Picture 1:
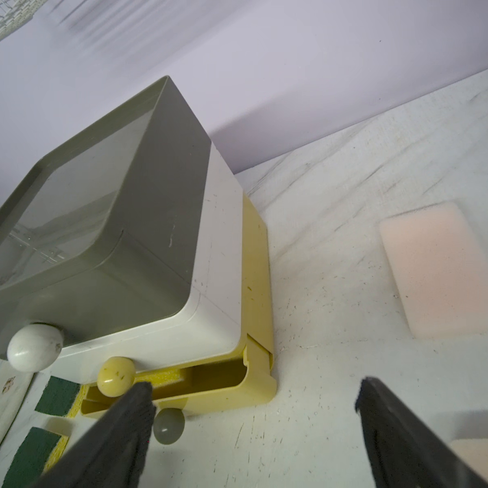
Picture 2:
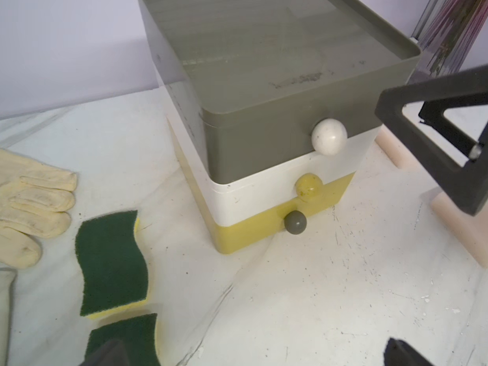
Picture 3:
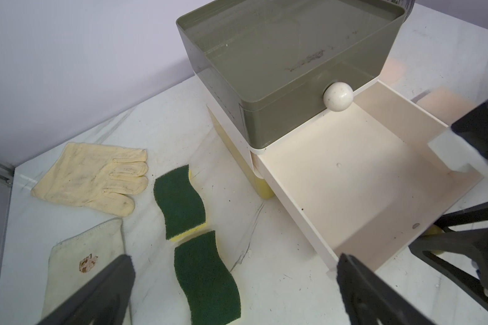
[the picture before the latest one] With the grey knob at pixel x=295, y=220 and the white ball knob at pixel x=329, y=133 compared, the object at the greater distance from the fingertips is the grey knob.
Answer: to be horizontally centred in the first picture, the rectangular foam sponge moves left.
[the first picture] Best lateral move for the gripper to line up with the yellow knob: left.
